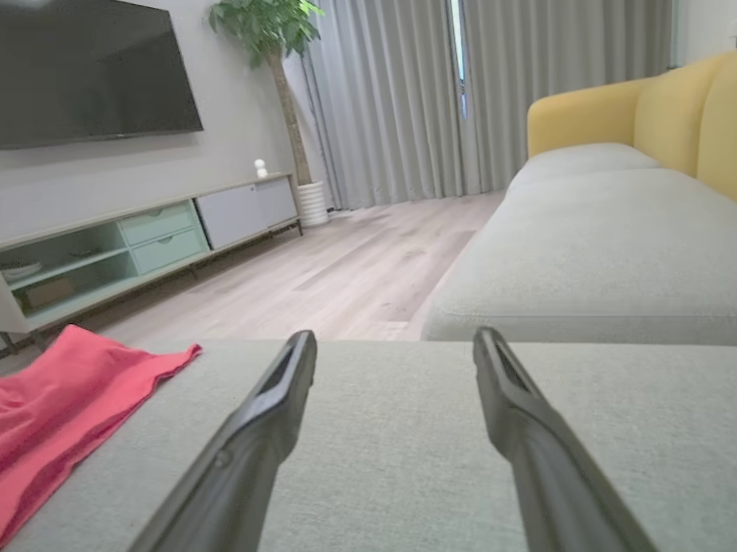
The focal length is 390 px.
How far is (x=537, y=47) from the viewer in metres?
3.02

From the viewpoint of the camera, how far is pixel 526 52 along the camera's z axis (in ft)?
10.06

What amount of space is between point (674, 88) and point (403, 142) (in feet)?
8.07

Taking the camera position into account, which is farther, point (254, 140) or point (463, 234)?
point (254, 140)

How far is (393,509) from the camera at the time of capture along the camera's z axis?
0.21 m

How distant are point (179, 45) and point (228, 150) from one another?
0.70 meters

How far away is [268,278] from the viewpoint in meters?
2.22

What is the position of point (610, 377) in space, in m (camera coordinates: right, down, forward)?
(0.184, 0.077, 0.283)

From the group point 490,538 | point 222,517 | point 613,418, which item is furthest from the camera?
point 613,418

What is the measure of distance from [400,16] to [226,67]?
147.1 cm

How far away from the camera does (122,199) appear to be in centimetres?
235.6

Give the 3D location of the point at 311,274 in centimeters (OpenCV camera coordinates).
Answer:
(-30.0, -0.5, 212.0)

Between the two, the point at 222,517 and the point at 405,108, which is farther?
the point at 405,108

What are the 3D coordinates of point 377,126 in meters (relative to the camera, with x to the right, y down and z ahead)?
(0.092, -1.377, 3.756)

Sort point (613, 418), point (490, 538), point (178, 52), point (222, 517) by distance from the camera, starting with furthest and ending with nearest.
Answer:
point (178, 52)
point (613, 418)
point (490, 538)
point (222, 517)

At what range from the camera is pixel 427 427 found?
10.71 inches

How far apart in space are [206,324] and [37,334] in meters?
0.71

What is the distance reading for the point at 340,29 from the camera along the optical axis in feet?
11.80

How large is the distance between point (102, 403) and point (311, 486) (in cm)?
30.0

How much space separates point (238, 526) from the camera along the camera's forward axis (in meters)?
0.07

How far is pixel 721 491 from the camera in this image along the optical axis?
6.96 inches

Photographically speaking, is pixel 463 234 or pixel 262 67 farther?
pixel 262 67

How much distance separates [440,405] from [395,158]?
3.69m
